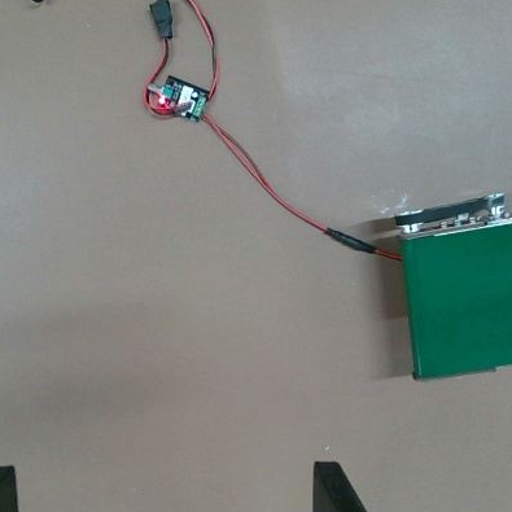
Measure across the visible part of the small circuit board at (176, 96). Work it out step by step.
Actual span: about 5.1 cm
Edge pixels: (161, 89), (203, 108)
Span in pixels = sqrt((203 - 161)^2 + (108 - 89)^2) = 46 px
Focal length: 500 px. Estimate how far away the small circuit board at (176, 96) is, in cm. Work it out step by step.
Distance = focal length * actual span / span in pixels = 500 * 5.1 / 46 = 55.4 cm
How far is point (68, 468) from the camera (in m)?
0.639
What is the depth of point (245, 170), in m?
0.565
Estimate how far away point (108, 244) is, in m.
0.586
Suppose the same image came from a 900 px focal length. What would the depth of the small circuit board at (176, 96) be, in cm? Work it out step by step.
Distance = focal length * actual span / span in pixels = 900 * 5.1 / 46 = 99.8 cm
